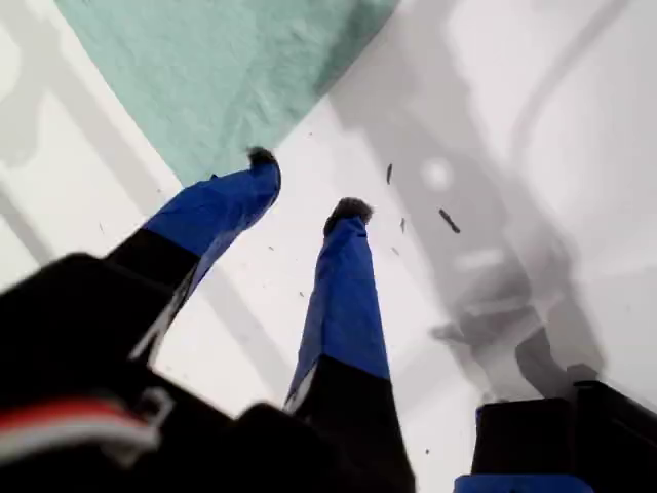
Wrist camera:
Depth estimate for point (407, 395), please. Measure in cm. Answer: Maybe 32 centimeters.
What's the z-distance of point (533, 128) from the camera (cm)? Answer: About 22 centimeters from the camera.
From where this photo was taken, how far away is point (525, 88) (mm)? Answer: Approximately 211 millimeters.
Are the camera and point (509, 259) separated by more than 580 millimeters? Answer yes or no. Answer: no
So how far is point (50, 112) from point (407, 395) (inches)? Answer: Roughly 12 inches in a straight line.
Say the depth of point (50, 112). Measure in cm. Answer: It's 34 centimeters away.
